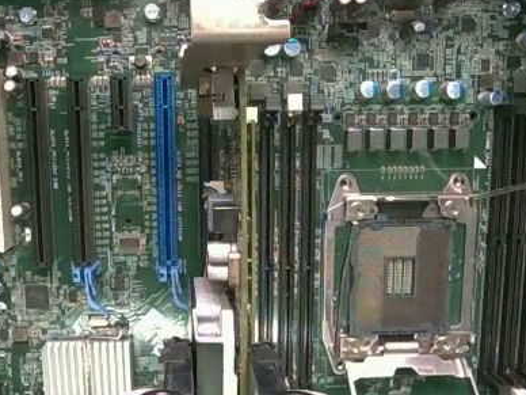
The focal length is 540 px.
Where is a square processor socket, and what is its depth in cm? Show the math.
Position in the image: (400, 258)
Opposite edges: (399, 223), (399, 334)
Apparent size = 334 - 223 = 111 px
Physical size ≈ 5.7 cm
Distance = focal length × physical size / apparent size = 540 × 5.7 / 111 = 27.7 cm
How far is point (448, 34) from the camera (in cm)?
25.5
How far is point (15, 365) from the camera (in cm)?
27.3
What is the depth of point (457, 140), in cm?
25.5
